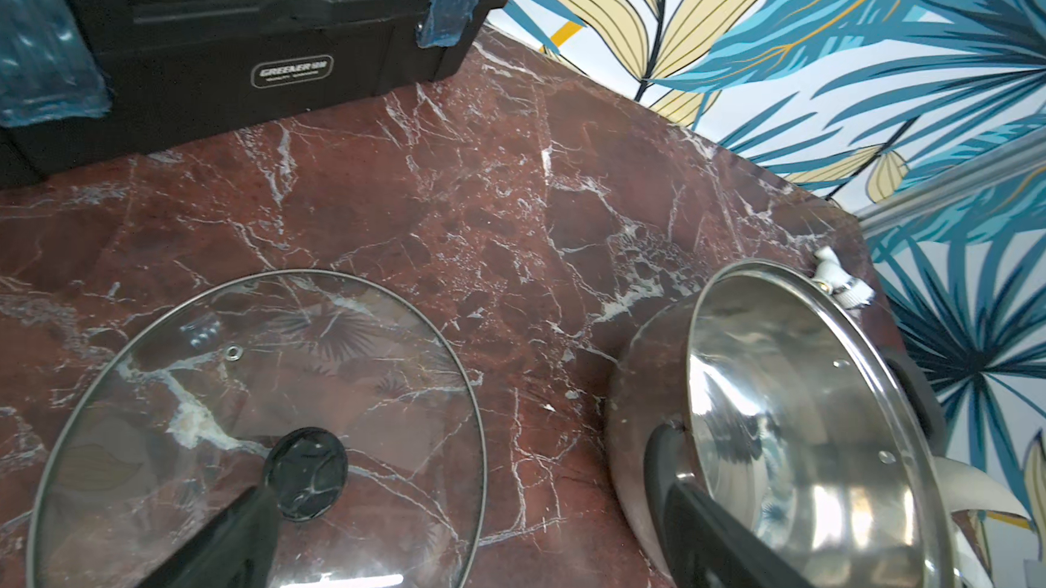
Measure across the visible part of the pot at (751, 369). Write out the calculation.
True size ~ 26.1 cm
Edges: (613, 386), (935, 480)
Size in pixels = sqrt((935 - 613)**2 + (480 - 386)**2) = 335 px
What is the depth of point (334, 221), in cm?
32.1
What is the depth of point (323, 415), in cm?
26.7
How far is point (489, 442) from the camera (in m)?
0.307
